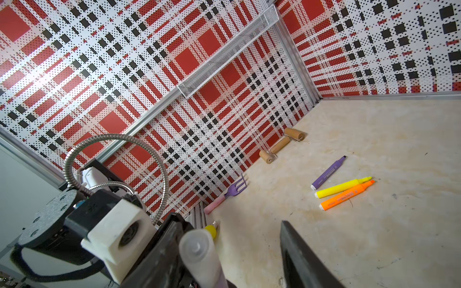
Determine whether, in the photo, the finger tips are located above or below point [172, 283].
Above
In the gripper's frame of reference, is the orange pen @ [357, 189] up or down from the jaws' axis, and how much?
Down: 6.1 inches
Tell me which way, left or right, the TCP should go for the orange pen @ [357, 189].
Right
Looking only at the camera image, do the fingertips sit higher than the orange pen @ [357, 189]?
No
